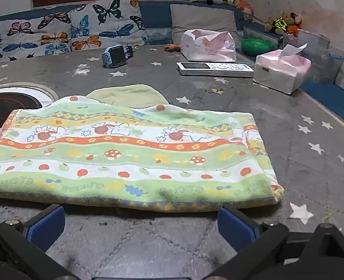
How far is the pale yellow cloth at (x=127, y=95) located from the spot at (x=239, y=39)? Answer in a sentence. The Euclidean distance from the pale yellow cloth at (x=127, y=95) to the spot at (x=239, y=39) measures 207.1 cm.
Which one's nearer, the folded cloth at (x=120, y=155) or the pale yellow cloth at (x=127, y=95)? Answer in a sentence. Depth-wise, of the folded cloth at (x=120, y=155) and the pale yellow cloth at (x=127, y=95), the nearer is the folded cloth.
Checking: how far is the remote at (x=214, y=69) from my camera right now? Answer in a sentence. The remote at (x=214, y=69) appears at a camera distance of 48.1 cm.
